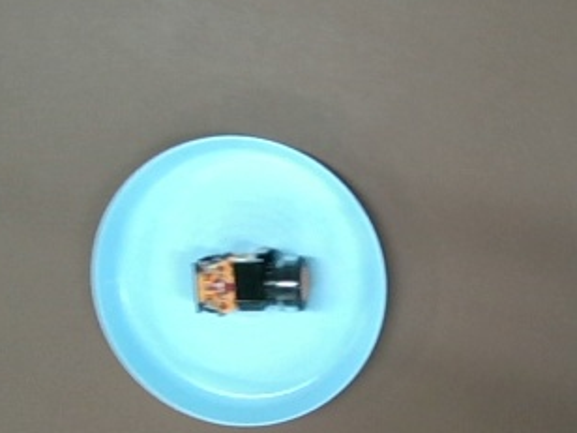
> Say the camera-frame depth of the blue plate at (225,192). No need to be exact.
45 cm
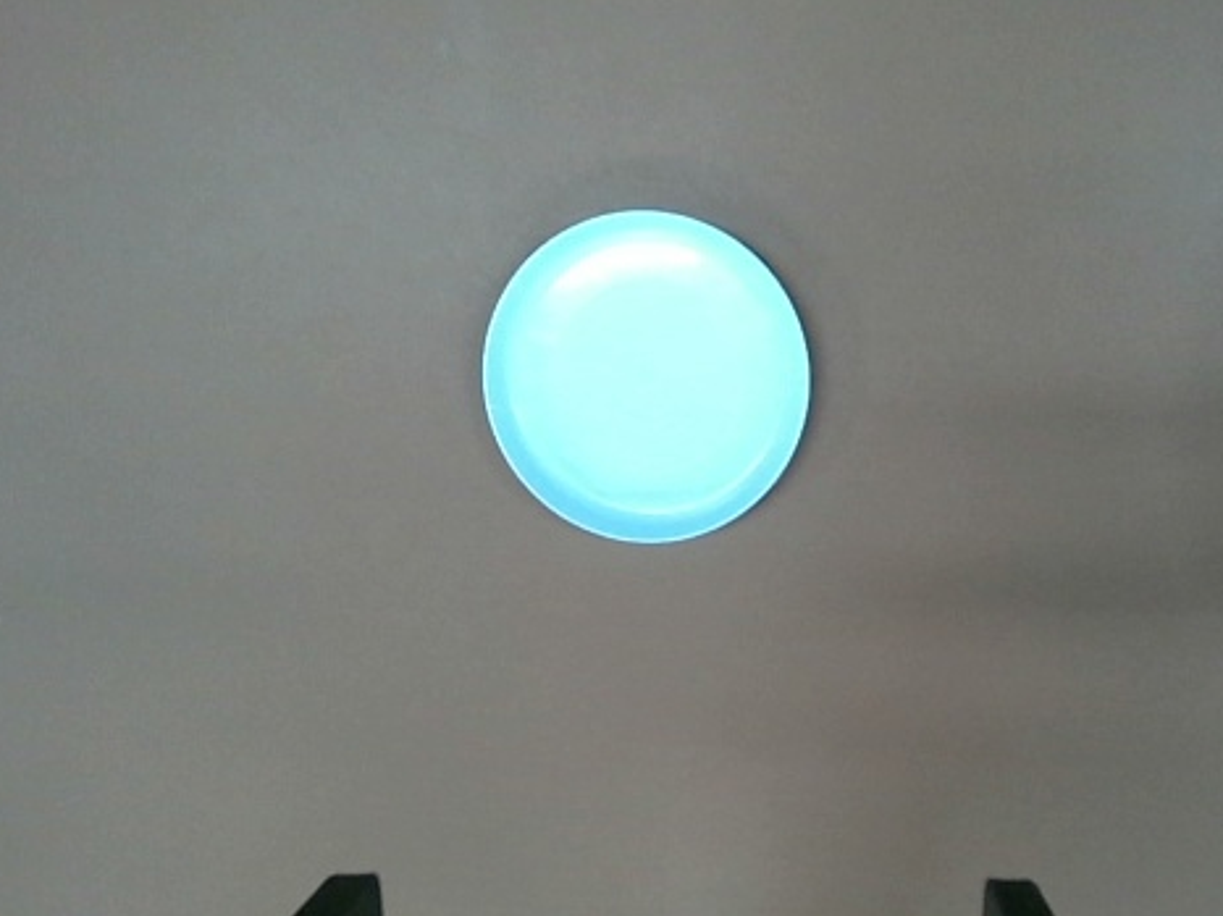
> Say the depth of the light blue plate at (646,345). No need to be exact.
58 cm
